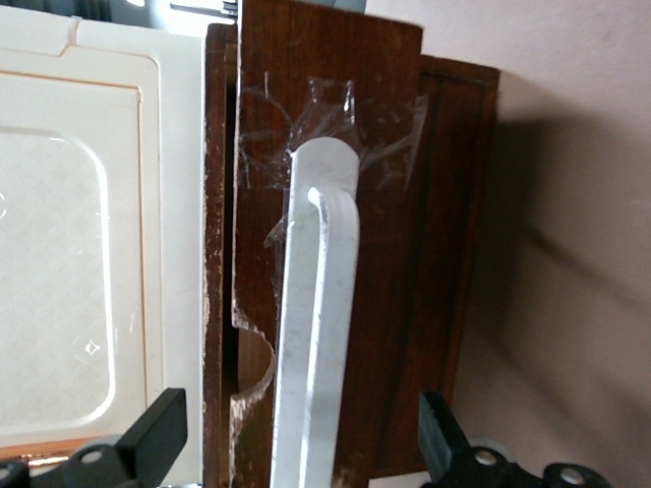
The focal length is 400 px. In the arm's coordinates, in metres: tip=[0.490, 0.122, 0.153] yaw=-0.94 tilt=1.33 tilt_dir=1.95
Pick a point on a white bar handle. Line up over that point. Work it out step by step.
White bar handle: pixel (317, 337)
Going straight down, the gripper lands at: (316, 374)
Gap right in the image ≈ 0.009 m
Gap up in the image ≈ 0.017 m
Image right, in the arm's axes = (cos(yaw), sin(yaw)) = (cos(-0.94), sin(-0.94)) = (0.590, -0.808)
Image up, in the arm's axes = (-sin(yaw), cos(yaw)) = (0.808, 0.590)
Move = gap right × image right + gap up × image up = 0.009 × (0.590, -0.808) + 0.017 × (0.808, 0.590) = (0.019, 0.003) m
Goal = tip + move = (0.490, 0.122) + (0.019, 0.003) = (0.509, 0.125) m
Distance to move = √(0.019² + 0.003²) = 0.019 m
Lined up before the move (within 0.02 m)? 0.019 < 0.02, so yes
